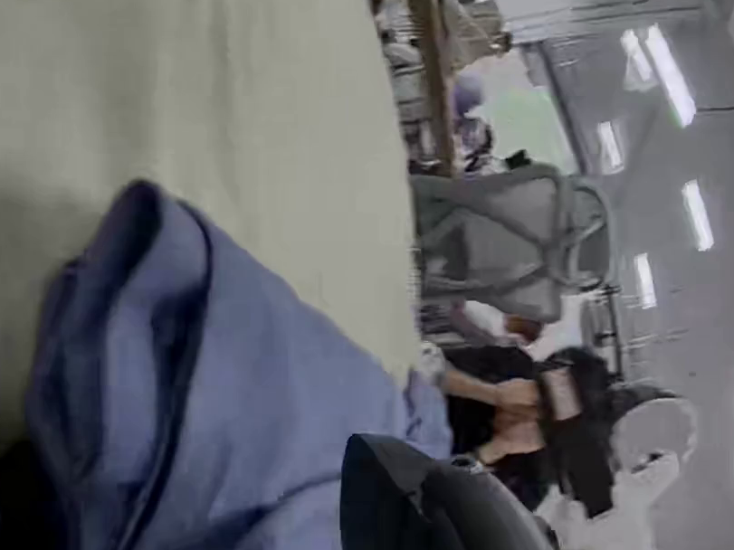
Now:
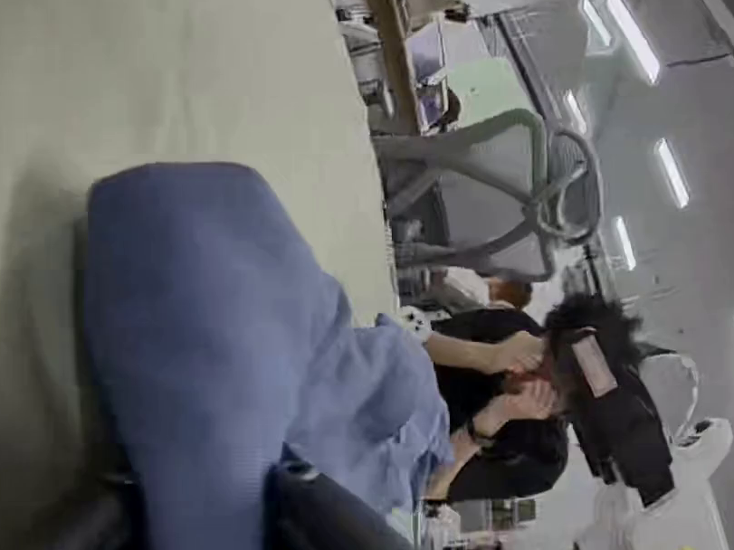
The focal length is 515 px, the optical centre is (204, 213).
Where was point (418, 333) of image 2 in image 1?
[433, 366]
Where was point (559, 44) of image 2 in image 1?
[599, 75]
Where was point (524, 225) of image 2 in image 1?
[539, 271]
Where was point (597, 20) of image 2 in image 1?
[638, 55]
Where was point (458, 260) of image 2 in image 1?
[476, 295]
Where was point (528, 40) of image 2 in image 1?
[569, 67]
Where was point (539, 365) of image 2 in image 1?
[531, 405]
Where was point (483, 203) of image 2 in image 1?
[505, 244]
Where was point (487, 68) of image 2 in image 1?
[526, 97]
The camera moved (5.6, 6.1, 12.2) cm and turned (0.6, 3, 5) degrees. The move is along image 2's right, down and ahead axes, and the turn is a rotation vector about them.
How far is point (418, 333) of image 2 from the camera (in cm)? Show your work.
Same point in image 1: (433, 366)
Lens distortion: too large to triangulate
Depth by eye ≈ 77.2 cm
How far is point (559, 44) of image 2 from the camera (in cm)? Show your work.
Same point in image 1: (599, 75)
Lens distortion: too large to triangulate
Depth by eye ≈ 666.7 cm
